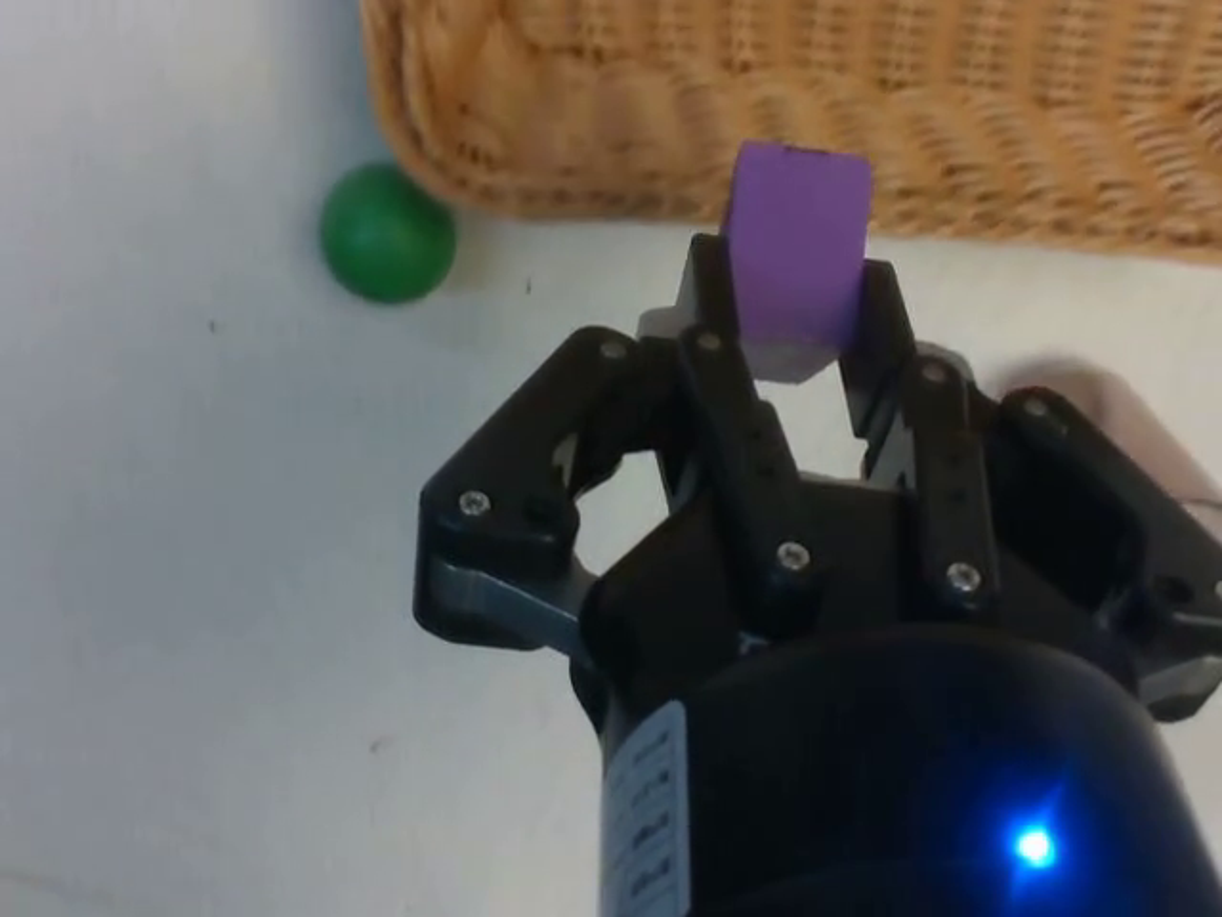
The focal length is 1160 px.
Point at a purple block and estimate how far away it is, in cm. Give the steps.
Position in the image: (799, 201)
Edge pixels: (730, 254), (861, 272)
Size in the image = sqrt((861 - 730)^2 + (272 - 254)^2) = 132 px
Actual size ≈ 2.5 cm
Distance = focal length * actual size / size in the image = 1160 * 2.5 / 132 = 22.0 cm
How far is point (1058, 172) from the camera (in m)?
0.348
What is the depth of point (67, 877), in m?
0.585
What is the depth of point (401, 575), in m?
0.482
